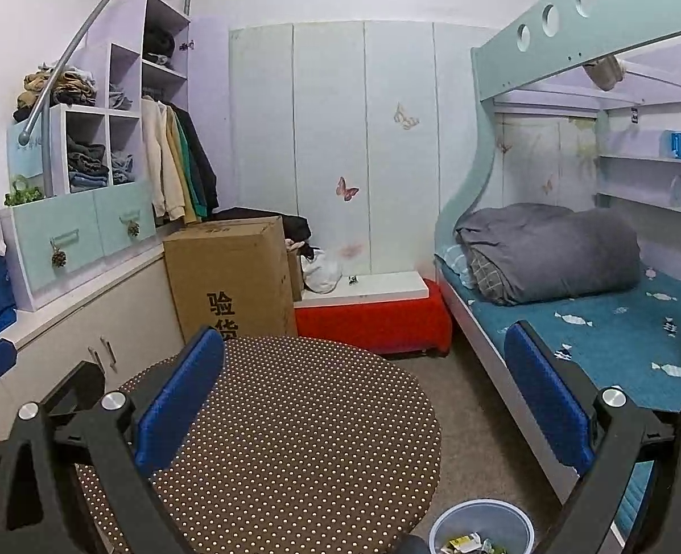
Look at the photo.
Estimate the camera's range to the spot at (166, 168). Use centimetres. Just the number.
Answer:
134.2
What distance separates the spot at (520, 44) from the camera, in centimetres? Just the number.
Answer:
106.3
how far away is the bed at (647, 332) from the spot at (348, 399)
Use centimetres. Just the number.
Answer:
118.2
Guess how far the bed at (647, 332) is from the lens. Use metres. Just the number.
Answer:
0.927
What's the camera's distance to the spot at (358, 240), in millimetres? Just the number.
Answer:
1983
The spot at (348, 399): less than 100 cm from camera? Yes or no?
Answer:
yes
